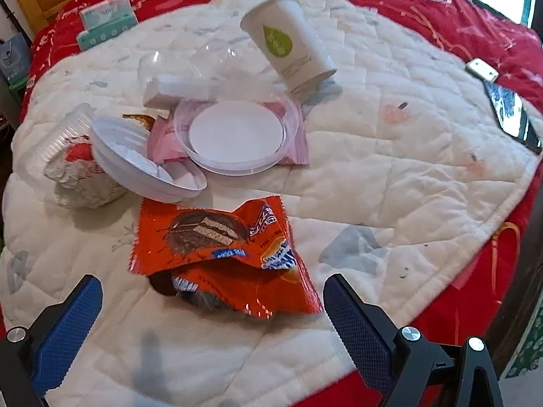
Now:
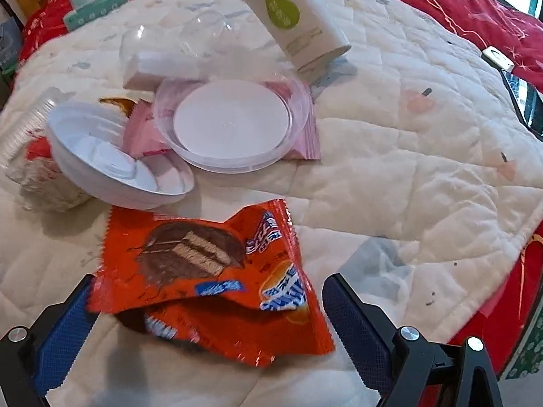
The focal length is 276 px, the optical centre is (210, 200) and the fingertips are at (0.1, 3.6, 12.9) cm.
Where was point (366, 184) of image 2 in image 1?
[347, 182]
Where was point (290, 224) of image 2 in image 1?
[284, 213]
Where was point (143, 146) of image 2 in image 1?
[164, 154]
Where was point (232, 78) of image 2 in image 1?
[236, 99]
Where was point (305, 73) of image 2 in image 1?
[298, 94]
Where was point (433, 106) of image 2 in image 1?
[408, 117]
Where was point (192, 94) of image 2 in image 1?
[203, 112]
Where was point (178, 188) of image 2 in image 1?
[194, 187]
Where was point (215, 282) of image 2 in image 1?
[227, 249]
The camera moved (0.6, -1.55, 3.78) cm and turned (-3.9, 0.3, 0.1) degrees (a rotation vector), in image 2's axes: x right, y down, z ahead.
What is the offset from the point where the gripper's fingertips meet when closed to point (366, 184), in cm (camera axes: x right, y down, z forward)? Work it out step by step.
Same point in image 1: (347, 182)
Lens distortion: too large to triangulate
Depth ≈ 14.4 cm
Right of the camera ≈ 9.2 cm
Down from the camera ≈ -0.9 cm
From the fingertips = (right, down, depth) - fingertips = (9.2, -0.9, 14.4) - (0.1, 3.6, 12.9) = (9.1, -4.5, 1.5) cm
Between the fingers? no
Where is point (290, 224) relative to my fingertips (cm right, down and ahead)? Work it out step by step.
Same point in image 1: (284, 213)
Lens distortion: small
Corrected for the turn = (284, 213) rotated by (3.9, -0.3, -0.1) degrees = (282, 194)
Disparity in y = 194 - 224 = -30 px
Pixels from centre = 194 - 200 = -6 px
Depth = (focal length · move down - pixels from centre · move ahead) / disparity = (276 · (-1.55) - (-6) · 3.78) / (-30) = (-427.8 - (-22.68)) / (-30) = -405.12 / (-30) = 13.5 cm
Right of the camera ≈ 4.1 cm
Down from the camera ≈ 1.2 cm
From the fingertips = (right, down, depth) - fingertips = (4.1, 1.2, 13.5) - (0.1, 3.6, 12.9) = (4.0, -2.4, 0.6) cm
Between the fingers? no
